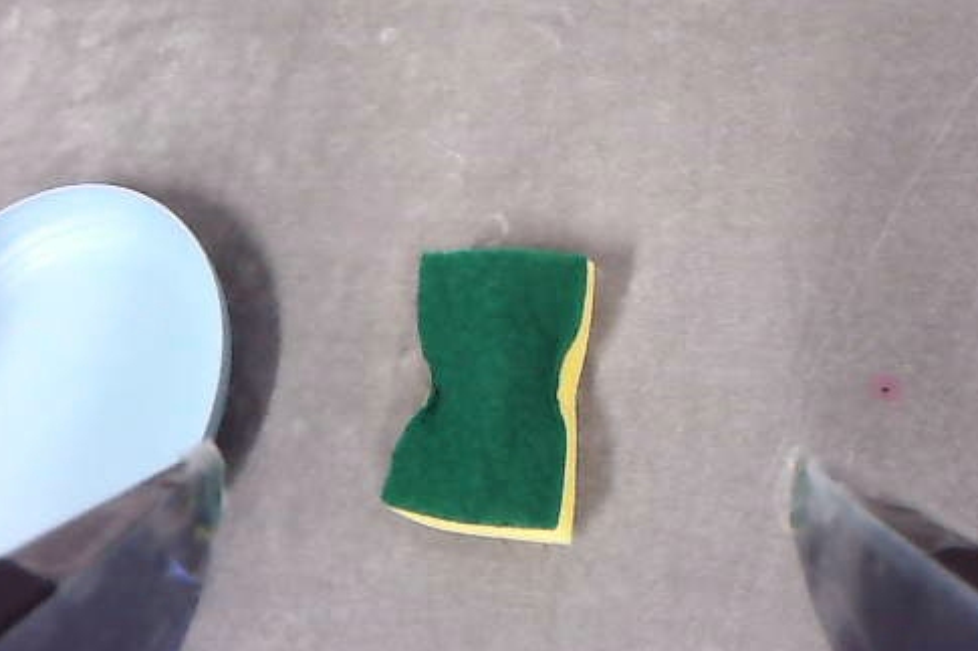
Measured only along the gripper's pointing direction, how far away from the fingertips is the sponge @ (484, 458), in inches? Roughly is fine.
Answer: ~6 in
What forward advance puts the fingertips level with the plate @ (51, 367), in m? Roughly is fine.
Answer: ~0.27 m
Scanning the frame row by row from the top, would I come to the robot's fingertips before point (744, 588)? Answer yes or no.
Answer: Yes
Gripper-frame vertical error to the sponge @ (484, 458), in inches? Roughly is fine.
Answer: Down: 4 in
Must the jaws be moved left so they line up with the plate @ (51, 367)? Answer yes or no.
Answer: Yes
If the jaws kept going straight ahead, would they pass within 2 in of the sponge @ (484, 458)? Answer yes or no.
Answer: No
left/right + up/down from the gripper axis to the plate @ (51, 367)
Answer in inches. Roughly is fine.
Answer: Left: 8 in; down: 4 in
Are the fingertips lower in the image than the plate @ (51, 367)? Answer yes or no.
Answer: Yes
